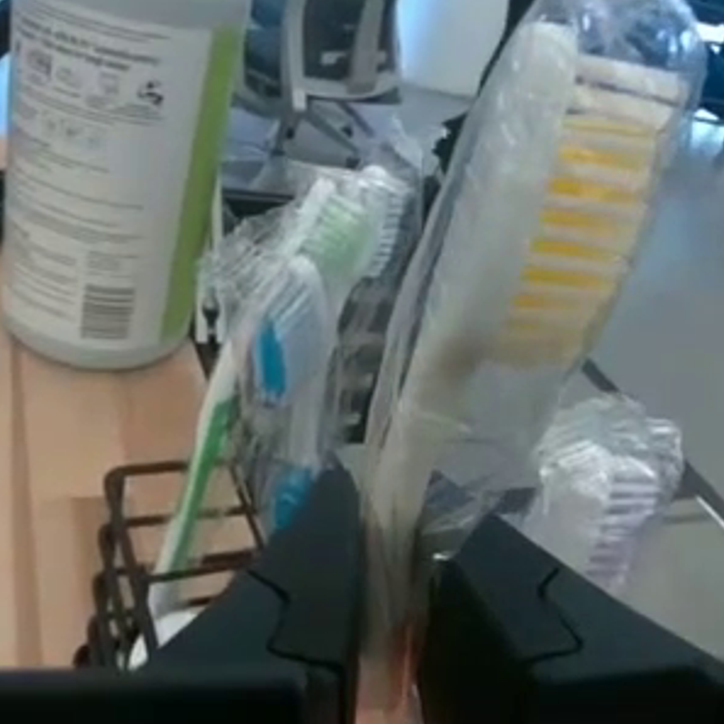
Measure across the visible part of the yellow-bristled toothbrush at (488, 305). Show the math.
True span ~ 1.9 cm
Edge pixels: (431, 282), (586, 347)
Span in the image = sqrt((586 - 431)**2 + (347 - 282)**2) = 168 px
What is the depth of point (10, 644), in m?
0.284
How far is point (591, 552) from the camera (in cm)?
12.2
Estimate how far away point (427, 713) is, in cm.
8.3
